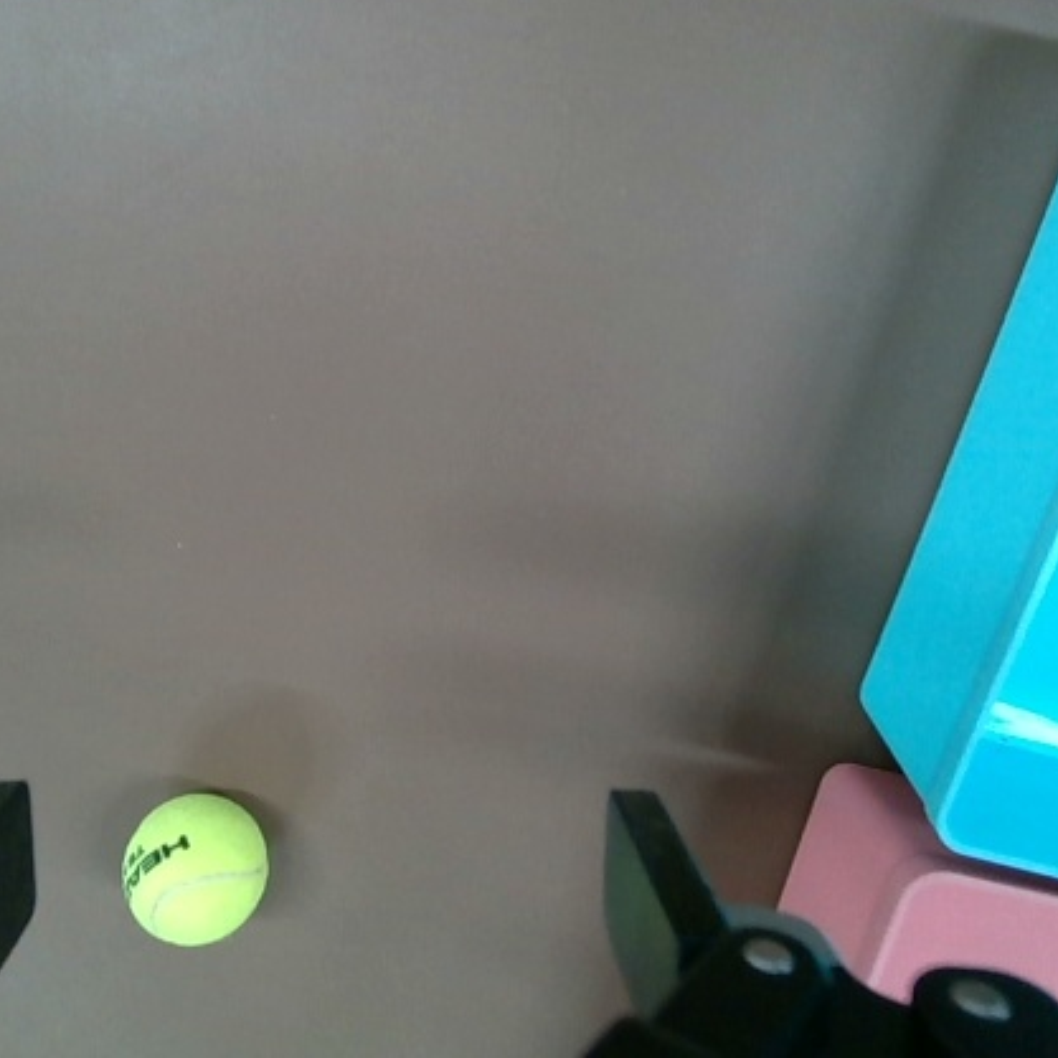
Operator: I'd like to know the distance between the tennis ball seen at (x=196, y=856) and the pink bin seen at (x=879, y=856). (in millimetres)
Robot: 283
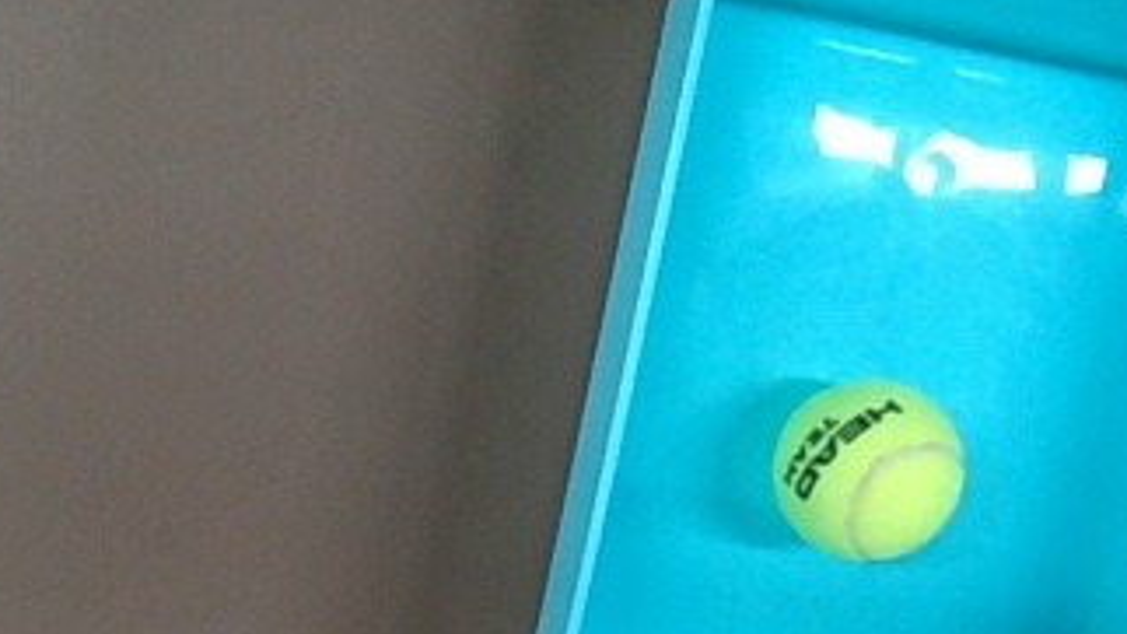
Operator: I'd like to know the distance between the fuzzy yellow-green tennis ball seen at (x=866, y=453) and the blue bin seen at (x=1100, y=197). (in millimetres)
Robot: 155
